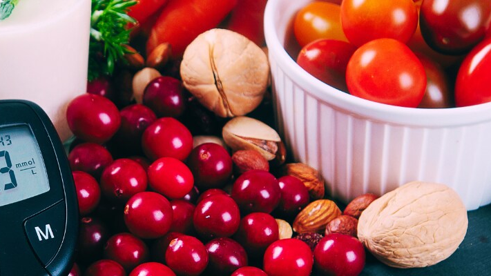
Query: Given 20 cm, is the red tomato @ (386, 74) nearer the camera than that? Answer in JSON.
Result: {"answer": false}
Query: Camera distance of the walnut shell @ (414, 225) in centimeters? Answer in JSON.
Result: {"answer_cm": 39.7}
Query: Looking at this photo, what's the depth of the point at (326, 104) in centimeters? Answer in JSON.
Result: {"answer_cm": 41.6}
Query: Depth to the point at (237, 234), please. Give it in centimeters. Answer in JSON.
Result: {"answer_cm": 41.0}
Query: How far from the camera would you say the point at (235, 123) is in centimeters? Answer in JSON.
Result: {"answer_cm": 45.2}
